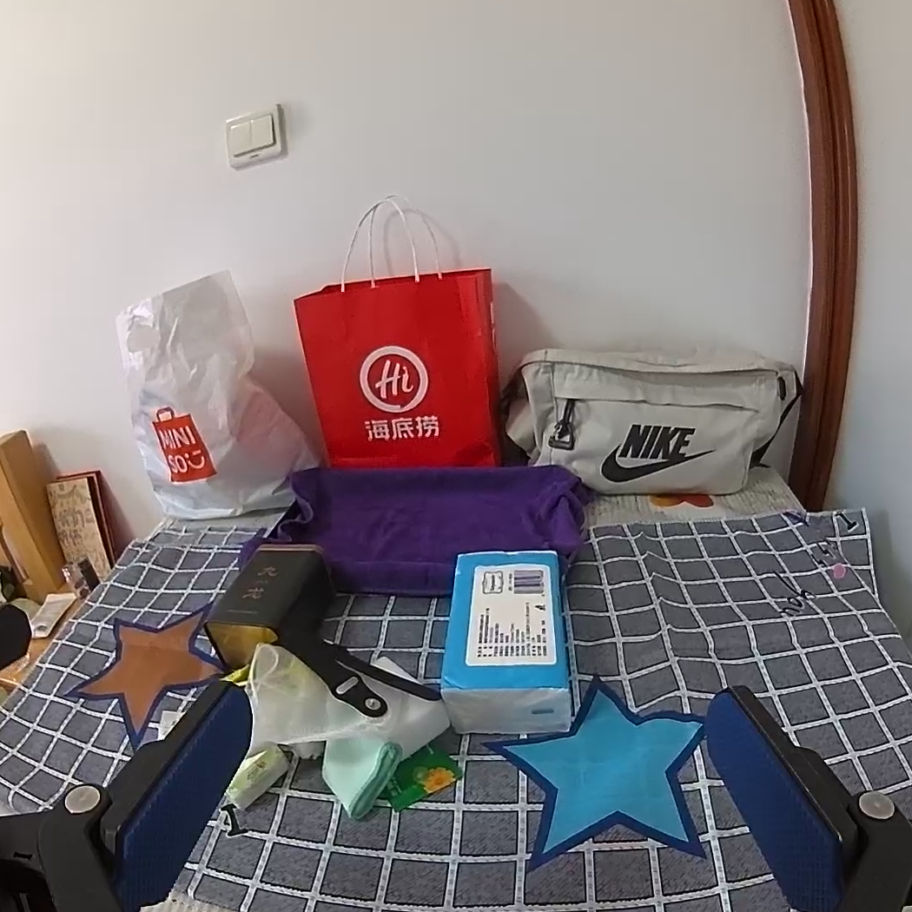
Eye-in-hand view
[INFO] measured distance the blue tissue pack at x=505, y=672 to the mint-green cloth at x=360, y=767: 11.9 centimeters
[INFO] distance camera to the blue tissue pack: 36.0 centimeters
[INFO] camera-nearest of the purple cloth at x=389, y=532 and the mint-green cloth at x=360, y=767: The mint-green cloth
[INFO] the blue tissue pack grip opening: 8.8 centimeters
